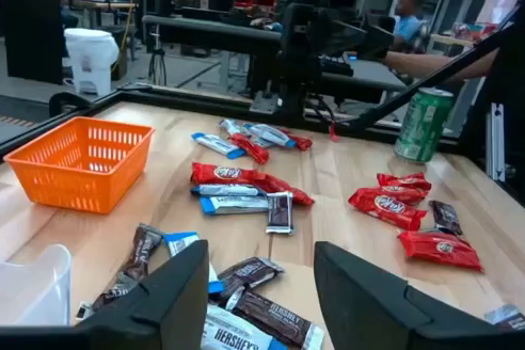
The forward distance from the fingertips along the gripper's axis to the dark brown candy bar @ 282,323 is 12 cm.
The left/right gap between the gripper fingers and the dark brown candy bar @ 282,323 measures 3 cm to the right.
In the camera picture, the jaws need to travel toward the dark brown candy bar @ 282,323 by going down.
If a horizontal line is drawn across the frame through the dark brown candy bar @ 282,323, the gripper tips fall above it.
